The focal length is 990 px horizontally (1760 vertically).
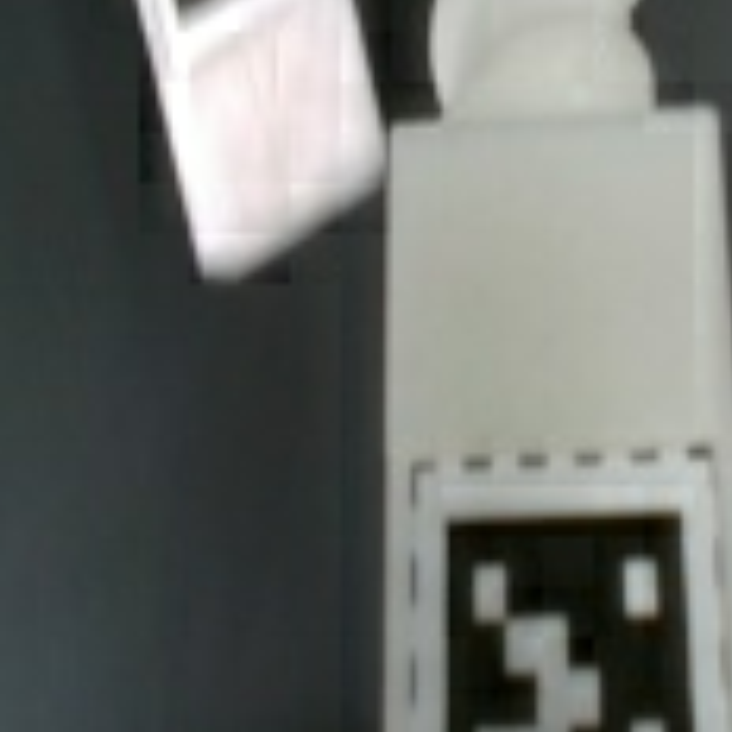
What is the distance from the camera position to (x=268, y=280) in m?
0.18

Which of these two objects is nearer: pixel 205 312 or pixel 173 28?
pixel 173 28

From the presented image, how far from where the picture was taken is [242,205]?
0.15 meters

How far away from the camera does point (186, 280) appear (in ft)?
0.61

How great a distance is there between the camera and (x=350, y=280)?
0.606ft

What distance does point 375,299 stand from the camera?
0.18 metres

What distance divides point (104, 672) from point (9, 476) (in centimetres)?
2.6

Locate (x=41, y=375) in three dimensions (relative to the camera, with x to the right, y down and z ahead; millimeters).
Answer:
(-57, 1, 186)

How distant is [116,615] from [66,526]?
12mm

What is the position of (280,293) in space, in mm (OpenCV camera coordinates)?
(-15, -7, 185)

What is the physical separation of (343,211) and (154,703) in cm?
6.1

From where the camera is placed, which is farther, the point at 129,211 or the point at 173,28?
the point at 129,211

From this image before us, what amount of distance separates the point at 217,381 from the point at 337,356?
2.2 centimetres

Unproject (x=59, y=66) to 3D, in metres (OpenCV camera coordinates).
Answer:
(-0.053, -0.029, 0.183)

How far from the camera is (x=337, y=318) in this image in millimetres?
185

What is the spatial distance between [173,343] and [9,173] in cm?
3.2

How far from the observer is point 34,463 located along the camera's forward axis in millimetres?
187

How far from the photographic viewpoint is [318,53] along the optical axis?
15.4cm

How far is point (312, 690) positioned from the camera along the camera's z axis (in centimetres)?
18.9
